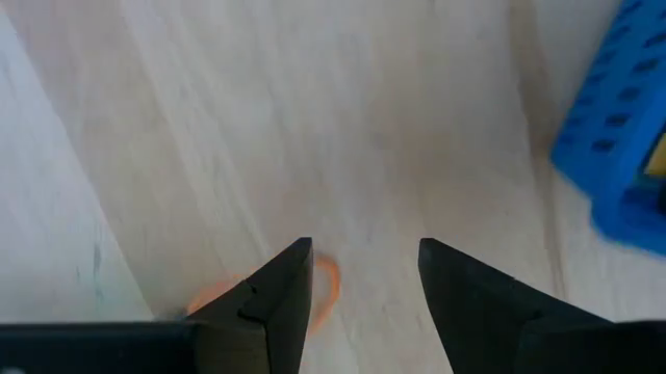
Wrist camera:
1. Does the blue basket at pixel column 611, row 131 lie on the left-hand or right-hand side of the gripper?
Right
